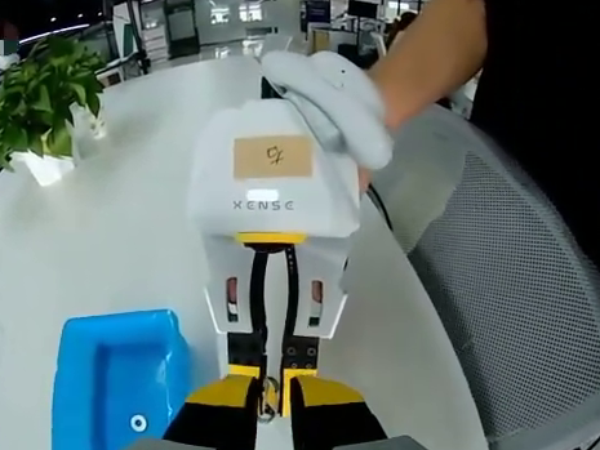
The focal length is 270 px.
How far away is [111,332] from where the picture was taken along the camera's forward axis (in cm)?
18.9

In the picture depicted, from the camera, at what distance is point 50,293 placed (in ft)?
0.786

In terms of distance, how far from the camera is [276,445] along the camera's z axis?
160 millimetres

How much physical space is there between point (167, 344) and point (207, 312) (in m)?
0.052

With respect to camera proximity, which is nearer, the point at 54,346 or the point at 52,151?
the point at 54,346

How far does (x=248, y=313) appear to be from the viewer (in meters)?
0.150

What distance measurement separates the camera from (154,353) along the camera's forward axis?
207 mm

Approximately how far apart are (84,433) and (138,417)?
0.202ft

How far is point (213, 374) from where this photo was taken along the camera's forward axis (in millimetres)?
201

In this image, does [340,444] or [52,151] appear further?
[52,151]

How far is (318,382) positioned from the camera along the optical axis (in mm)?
91

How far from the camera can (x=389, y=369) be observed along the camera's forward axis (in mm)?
211

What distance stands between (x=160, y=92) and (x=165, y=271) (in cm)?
92.1

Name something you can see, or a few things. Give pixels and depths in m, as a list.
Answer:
- small metal washer (140, 424): 0.154 m

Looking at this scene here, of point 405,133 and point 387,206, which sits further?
point 387,206

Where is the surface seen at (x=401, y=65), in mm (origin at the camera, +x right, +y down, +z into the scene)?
(84, -129, 180)

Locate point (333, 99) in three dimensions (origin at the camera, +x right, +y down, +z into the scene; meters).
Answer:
(0.012, -0.042, 0.084)

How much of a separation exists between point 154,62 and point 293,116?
21.897 feet
